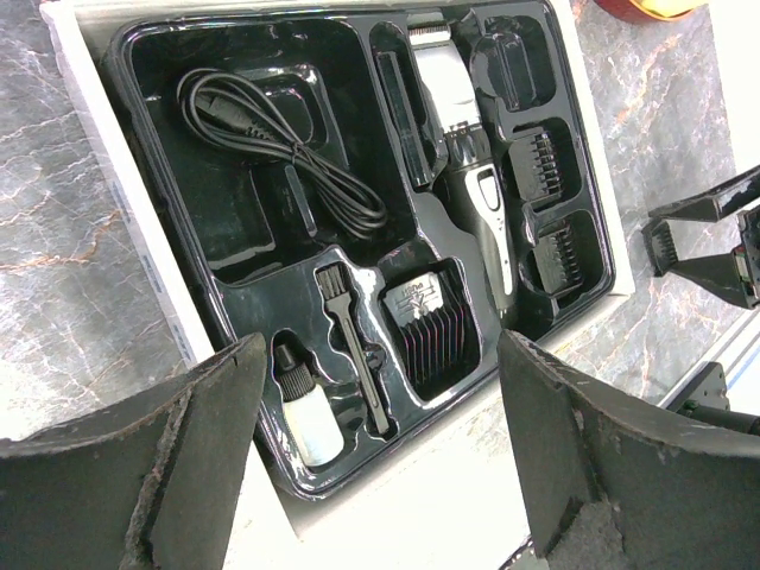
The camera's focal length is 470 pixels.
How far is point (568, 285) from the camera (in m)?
0.301
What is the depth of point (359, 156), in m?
0.234
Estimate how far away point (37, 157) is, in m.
0.185
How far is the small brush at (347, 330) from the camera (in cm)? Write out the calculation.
True span ≈ 7.9 cm
Edges: (327, 268), (381, 434)
Span in pixels = √((381 - 327)² + (434 - 268)²) = 175 px
Distance from the camera = focal length · true span / span in pixels = 470 · 7.9 / 175 = 21.2 cm
